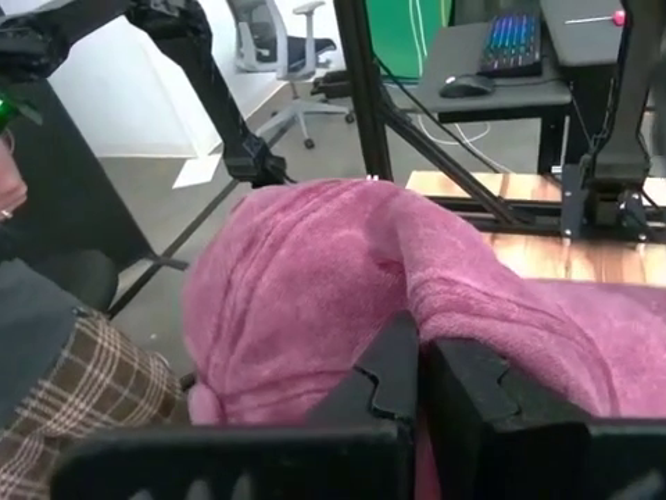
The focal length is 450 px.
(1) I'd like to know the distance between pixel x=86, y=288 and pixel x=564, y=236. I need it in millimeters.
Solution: approx 1168 mm
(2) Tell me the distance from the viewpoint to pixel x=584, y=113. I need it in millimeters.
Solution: 970 mm.
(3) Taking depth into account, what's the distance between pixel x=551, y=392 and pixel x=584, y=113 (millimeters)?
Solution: Looks like 1111 mm.
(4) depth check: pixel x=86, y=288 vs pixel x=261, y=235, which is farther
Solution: Pixel x=86, y=288 is the farther one.
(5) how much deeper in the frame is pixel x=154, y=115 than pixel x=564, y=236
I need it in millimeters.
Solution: 2560 mm more distance.
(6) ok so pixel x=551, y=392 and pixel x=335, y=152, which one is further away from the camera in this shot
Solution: Pixel x=335, y=152 is deeper.
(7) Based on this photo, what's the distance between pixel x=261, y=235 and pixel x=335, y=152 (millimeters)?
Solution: Somewhere around 2823 mm.
